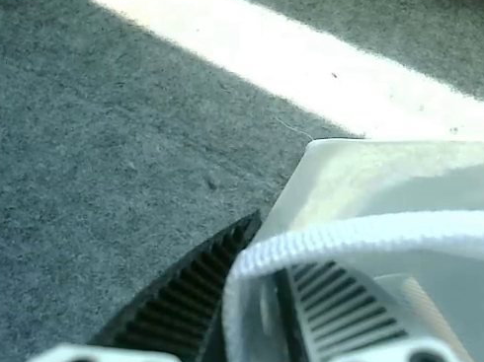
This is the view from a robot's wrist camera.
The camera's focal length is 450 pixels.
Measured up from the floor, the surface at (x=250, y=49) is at 0cm.
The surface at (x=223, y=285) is 16cm above the floor.
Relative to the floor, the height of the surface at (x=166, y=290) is 17cm.
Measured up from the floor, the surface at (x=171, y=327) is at 17cm.
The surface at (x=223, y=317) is 17cm above the floor.
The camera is 27cm above the floor.
